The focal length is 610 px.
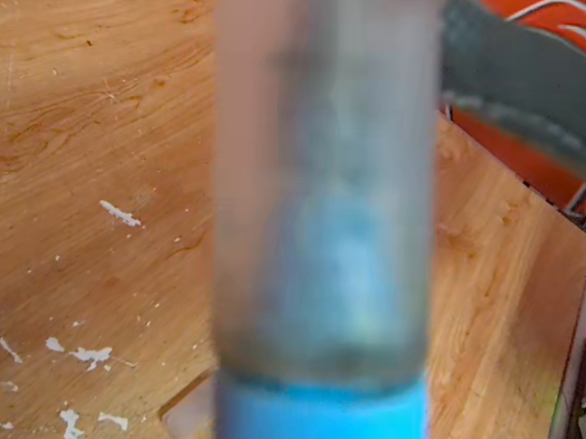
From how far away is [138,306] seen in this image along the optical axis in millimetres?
359

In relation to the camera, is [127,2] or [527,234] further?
[527,234]

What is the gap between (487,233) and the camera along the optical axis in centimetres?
55.0

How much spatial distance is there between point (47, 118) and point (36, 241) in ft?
0.32

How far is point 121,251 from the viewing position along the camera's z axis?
374 mm

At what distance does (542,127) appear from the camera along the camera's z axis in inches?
2.62

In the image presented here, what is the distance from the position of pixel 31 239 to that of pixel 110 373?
0.09 m

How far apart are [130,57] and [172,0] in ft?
0.35

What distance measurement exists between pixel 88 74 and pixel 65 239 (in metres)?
0.15

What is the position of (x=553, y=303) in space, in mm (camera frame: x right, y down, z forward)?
(219, 62, 531)

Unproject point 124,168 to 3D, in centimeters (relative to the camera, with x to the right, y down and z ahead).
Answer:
(-11.4, -3.5, 41.4)

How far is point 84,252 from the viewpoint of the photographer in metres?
0.36

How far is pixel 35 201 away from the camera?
36.8 cm

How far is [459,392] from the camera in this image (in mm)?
425

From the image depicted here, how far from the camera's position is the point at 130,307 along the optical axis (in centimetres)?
35.6
